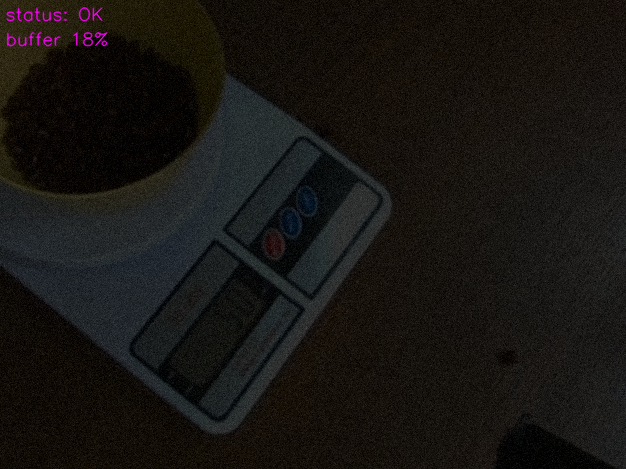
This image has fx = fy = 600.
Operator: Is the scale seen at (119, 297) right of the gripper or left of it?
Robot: left
